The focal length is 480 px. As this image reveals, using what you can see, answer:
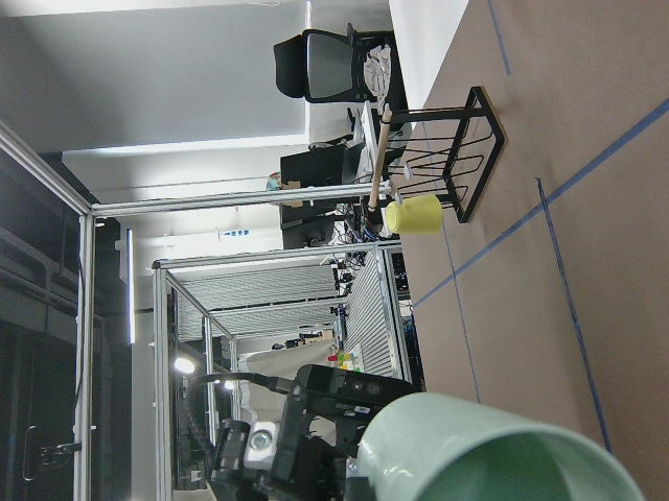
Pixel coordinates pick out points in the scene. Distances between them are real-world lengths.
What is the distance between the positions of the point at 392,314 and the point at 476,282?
117.4cm

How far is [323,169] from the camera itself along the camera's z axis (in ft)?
7.693

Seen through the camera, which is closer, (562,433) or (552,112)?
(562,433)

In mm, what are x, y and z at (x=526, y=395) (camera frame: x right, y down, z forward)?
(303, 233, 768)

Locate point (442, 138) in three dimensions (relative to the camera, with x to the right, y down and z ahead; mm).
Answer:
(223, -232, 1011)

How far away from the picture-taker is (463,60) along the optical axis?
87.1 cm

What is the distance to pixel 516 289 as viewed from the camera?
762 millimetres

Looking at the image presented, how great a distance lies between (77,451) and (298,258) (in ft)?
4.071

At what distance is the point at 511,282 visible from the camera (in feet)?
2.545

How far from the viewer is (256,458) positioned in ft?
0.923

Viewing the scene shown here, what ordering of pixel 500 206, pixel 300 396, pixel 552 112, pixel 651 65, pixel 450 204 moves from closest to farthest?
1. pixel 300 396
2. pixel 651 65
3. pixel 552 112
4. pixel 500 206
5. pixel 450 204

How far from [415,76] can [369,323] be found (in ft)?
4.272

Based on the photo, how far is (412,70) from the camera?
1.555m

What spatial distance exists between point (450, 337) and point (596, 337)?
21.73 inches

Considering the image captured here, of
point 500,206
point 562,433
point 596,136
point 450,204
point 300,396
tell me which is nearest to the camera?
point 562,433

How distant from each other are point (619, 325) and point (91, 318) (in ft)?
4.167

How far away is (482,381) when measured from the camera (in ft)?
3.107

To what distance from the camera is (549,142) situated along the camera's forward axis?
0.630m

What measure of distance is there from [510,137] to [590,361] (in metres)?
0.340

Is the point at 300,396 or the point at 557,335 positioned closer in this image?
the point at 300,396

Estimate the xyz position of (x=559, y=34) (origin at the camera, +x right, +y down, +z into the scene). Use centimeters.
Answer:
(27.0, -25.9, 58.3)

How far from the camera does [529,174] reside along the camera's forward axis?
68.6 centimetres
